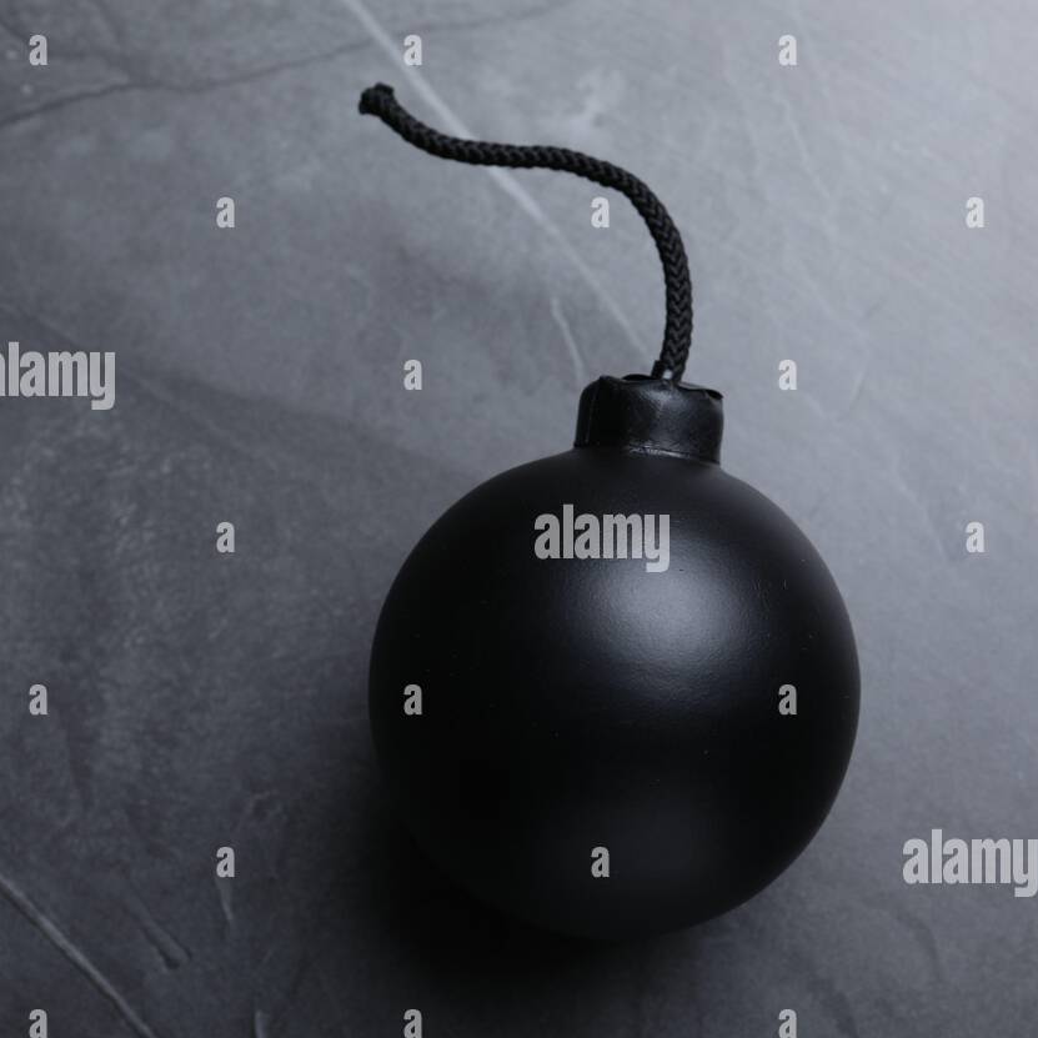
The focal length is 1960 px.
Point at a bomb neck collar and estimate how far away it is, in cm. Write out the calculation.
Pixel: (651, 417)
Edges: (580, 410), (722, 426)
Span in the image = √((722 − 580)² + (426 − 410)²) = 143 px
True span ≈ 2.4 cm
Distance = focal length × true span ÷ span in the image = 1960 × 2.4 ÷ 143 = 32.9 cm
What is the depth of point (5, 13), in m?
0.395
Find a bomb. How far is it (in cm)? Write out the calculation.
Pixel: (613, 652)
Edges: (581, 158), (633, 931)
Span in the image = √((633 − 581)² + (931 − 158)²) = 775 px
True span ≈ 12.1 cm
Distance = focal length × true span ÷ span in the image = 1960 × 12.1 ÷ 775 = 30.6 cm
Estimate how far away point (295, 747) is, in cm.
37.6
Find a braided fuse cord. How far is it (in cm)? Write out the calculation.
Pixel: (585, 171)
Edges: (380, 83), (692, 295)
Span in the image = √((692 − 380)² + (295 − 83)²) = 377 px
True span ≈ 6.5 cm
Distance = focal length × true span ÷ span in the image = 1960 × 6.5 ÷ 377 = 33.8 cm
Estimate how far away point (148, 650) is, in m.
0.379
